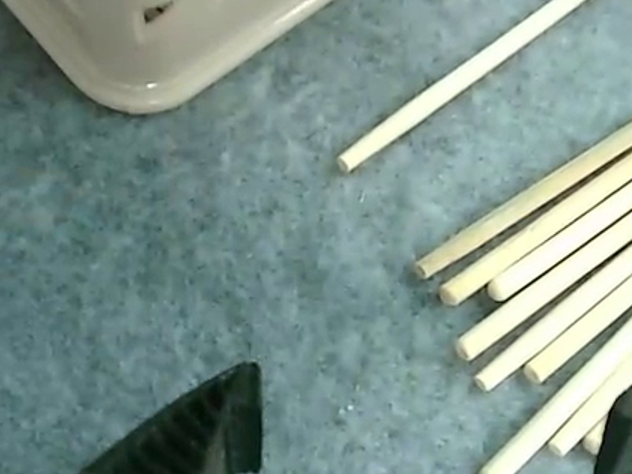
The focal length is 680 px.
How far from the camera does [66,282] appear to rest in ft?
0.473

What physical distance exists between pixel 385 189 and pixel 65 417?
0.294ft

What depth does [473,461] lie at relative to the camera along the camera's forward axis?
15.4cm

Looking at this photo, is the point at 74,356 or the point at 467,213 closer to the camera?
the point at 74,356

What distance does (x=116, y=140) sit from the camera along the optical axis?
15.6cm

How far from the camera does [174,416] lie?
106 millimetres

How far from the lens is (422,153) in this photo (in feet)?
0.573

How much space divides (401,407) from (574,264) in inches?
2.17

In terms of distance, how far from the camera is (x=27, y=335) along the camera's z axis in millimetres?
139

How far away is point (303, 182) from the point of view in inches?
6.48

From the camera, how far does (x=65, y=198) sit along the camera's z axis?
0.149 meters

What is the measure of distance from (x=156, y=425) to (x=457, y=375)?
8.0 cm

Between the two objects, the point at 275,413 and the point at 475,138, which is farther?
the point at 475,138

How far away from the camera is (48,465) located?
0.133m

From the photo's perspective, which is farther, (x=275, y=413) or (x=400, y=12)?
(x=400, y=12)

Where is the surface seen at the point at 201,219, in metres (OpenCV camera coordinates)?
(-0.026, -0.004, 0.156)

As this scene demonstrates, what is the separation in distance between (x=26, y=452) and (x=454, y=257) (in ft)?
0.336

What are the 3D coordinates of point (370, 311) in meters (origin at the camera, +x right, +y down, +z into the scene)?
(0.013, 0.017, 0.159)

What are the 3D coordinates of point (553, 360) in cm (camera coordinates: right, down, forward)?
(5.6, 2.9, 16.0)

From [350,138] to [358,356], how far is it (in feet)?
0.180
